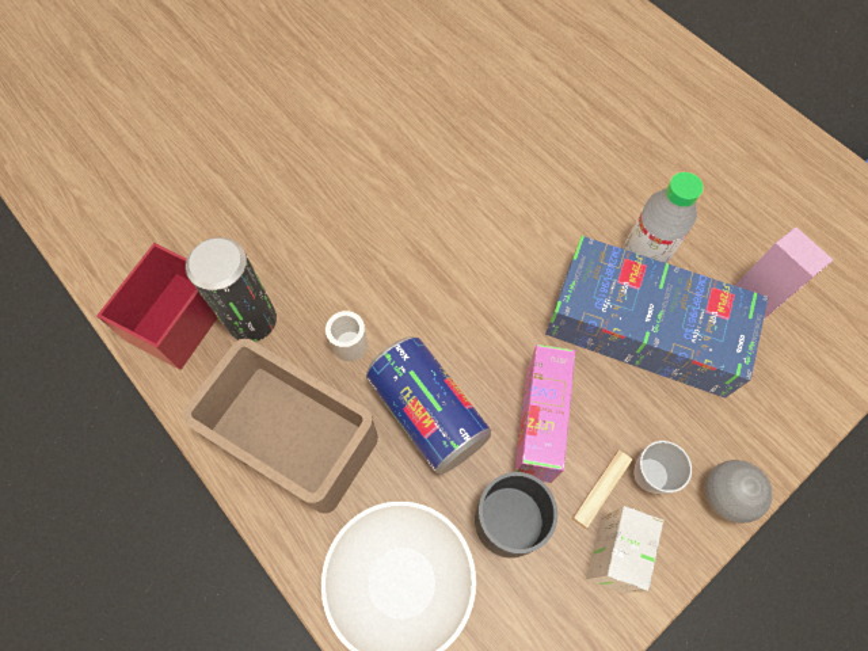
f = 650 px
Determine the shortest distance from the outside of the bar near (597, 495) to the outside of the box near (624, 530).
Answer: 0.6 cm.
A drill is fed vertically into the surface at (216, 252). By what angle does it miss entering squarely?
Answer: 0°.
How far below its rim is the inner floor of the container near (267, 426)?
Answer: 6.3 cm.
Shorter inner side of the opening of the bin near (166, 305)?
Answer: 6.6 cm.
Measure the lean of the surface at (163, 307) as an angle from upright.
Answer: 89°.
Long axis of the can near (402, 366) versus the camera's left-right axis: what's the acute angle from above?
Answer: 54°.
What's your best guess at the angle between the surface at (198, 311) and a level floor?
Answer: 90°.
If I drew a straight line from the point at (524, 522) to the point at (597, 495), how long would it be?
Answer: 7.4 cm.
